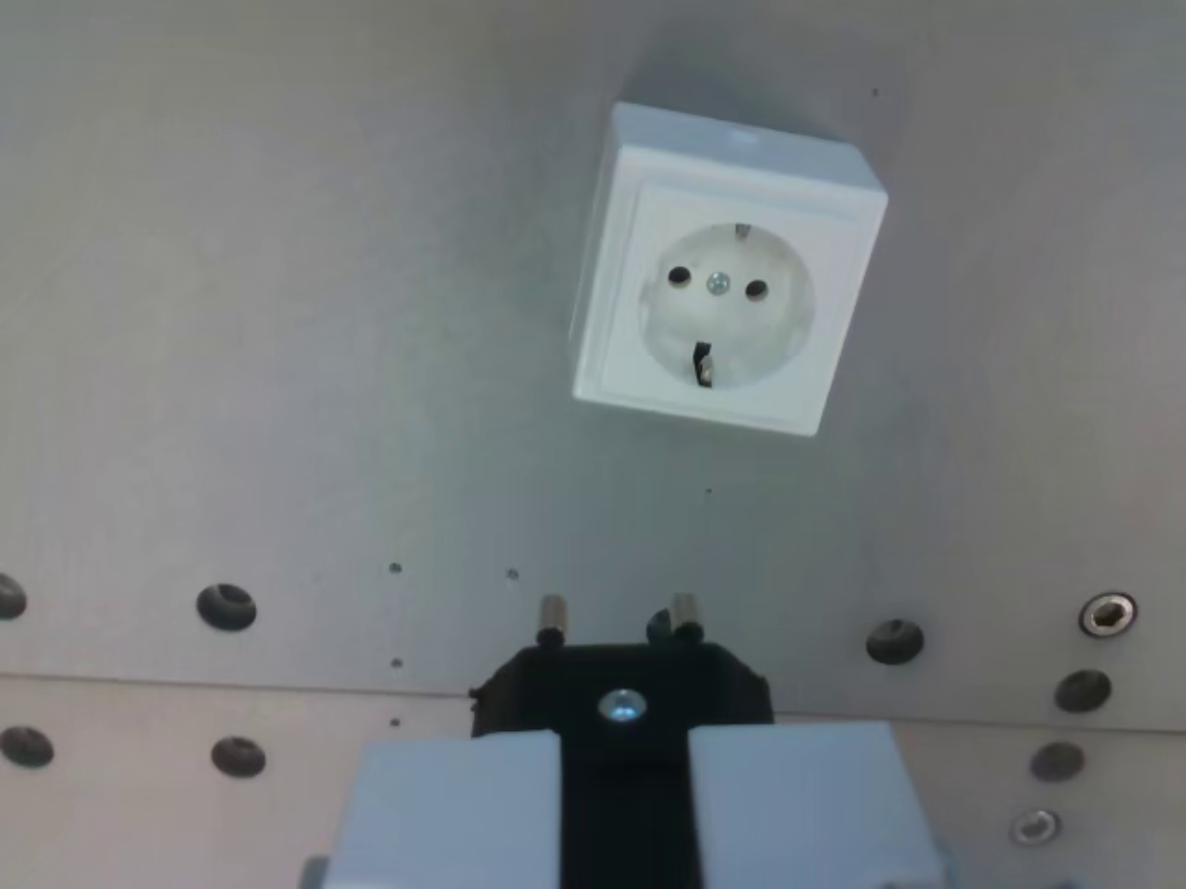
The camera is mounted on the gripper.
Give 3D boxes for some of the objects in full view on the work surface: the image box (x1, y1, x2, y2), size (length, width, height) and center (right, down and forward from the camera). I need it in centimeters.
- white power socket: [571, 104, 888, 435]; [6.1, 6.1, 5.2]; [2.9, -4.5, 27.6] cm

